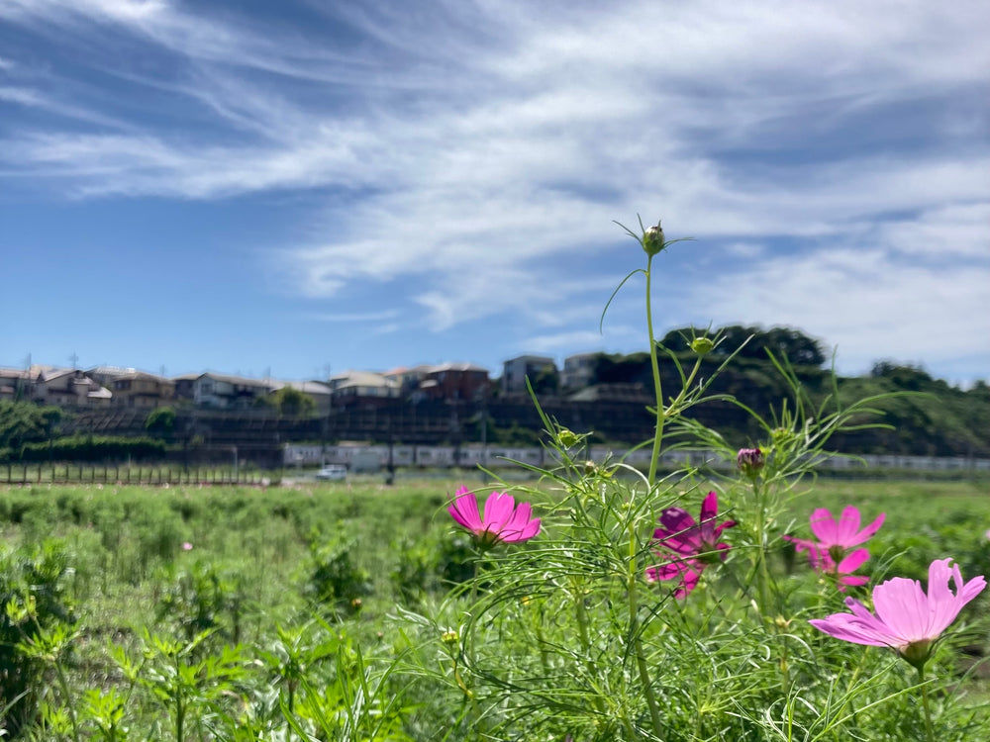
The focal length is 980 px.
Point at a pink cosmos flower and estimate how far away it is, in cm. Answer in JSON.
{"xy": [906, 612], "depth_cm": 46.0}
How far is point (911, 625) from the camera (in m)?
0.458
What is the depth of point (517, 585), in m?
0.507
